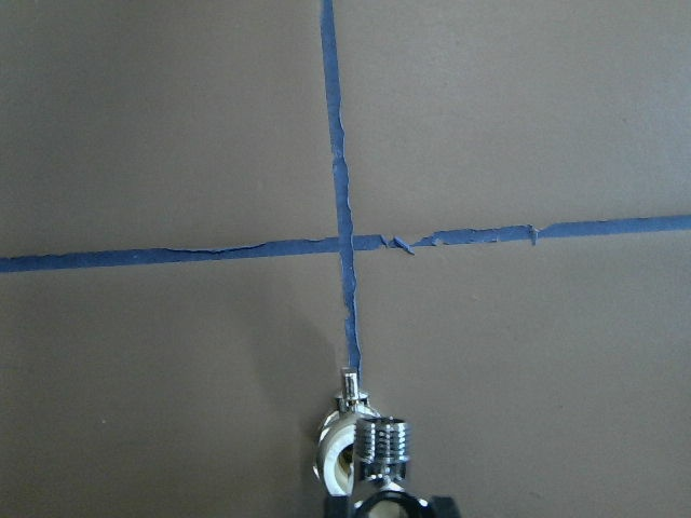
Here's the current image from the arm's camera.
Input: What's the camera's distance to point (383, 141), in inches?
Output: 13.4 inches
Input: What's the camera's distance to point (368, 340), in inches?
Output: 12.6 inches
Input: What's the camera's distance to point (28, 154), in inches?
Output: 12.8 inches
